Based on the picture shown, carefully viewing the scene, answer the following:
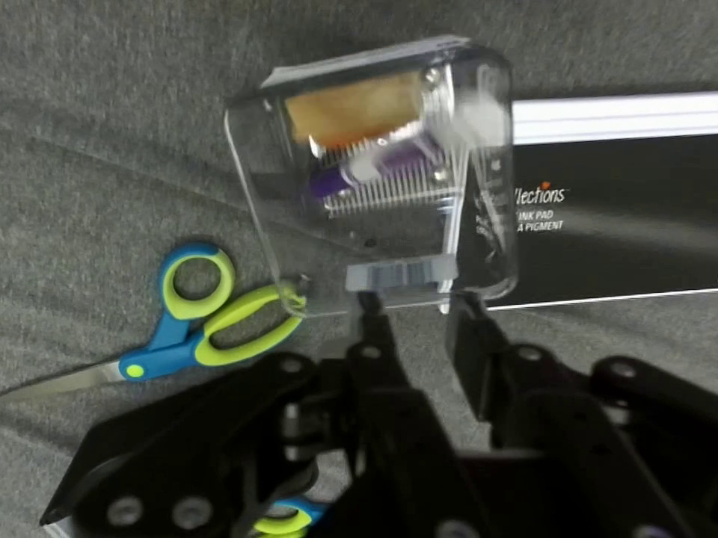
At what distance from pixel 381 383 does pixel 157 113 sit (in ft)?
0.687

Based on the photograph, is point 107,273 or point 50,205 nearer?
point 50,205

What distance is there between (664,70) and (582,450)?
27.7 cm

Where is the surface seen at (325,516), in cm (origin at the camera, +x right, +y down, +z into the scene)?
(-0.5, 3.8, 8.3)

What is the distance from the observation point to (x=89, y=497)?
0.081 m

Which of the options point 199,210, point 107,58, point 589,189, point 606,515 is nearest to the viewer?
point 606,515

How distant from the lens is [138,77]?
0.254m

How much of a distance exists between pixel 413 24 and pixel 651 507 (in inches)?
9.48

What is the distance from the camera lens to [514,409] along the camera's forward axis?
0.117 meters

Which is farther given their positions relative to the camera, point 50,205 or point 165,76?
point 50,205

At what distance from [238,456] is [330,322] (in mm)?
260

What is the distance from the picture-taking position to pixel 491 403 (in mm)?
138

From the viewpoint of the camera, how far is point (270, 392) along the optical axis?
0.356ft

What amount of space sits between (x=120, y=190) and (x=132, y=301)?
72 mm

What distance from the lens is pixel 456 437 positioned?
1.416ft

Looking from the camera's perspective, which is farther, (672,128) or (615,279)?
(615,279)

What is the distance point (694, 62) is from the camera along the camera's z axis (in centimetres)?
29.9

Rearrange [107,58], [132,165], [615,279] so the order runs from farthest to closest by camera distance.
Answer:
1. [615,279]
2. [132,165]
3. [107,58]

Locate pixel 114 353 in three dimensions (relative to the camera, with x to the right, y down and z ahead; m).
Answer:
(-0.154, 0.053, 0.337)

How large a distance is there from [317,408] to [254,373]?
0.050 ft

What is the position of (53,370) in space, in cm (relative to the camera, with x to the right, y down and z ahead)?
(-19.4, 6.5, 33.7)

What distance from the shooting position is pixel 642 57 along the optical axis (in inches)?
11.53

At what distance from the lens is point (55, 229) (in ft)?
0.944
